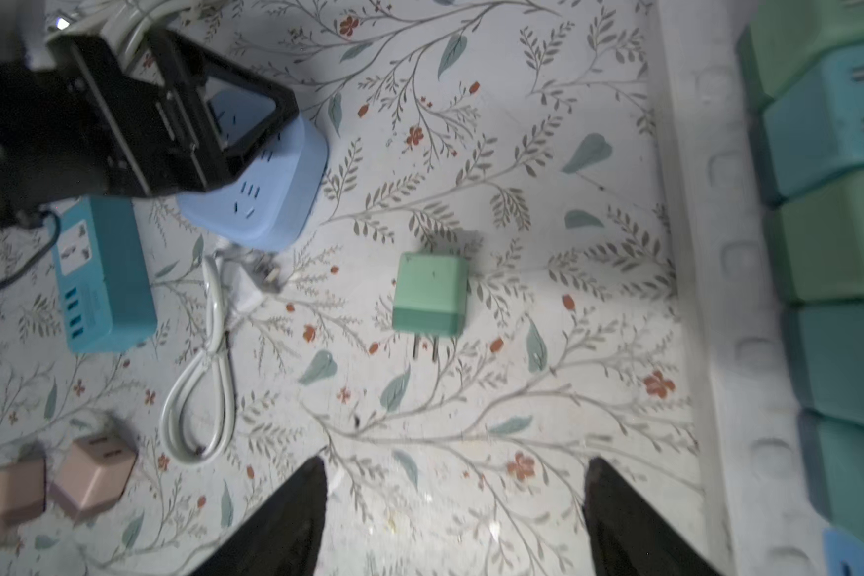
Tell the distance of the fingers tips to the green charger plug. (in mm) Roughly is fine. Number only.
108
Tell the distance of the fingers tips to the light blue socket block at (820,142). (in mm) Roughly is fine. Number only.
170
